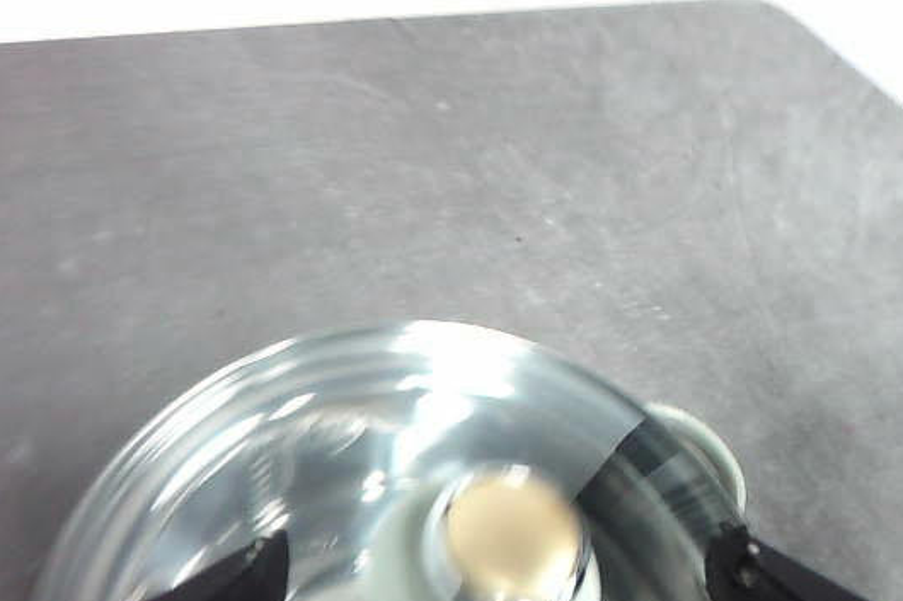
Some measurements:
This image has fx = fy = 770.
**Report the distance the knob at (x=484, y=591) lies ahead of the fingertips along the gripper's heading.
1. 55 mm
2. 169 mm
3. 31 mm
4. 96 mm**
1

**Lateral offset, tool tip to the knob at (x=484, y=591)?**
4 mm left

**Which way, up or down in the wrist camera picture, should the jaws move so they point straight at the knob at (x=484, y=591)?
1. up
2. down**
2

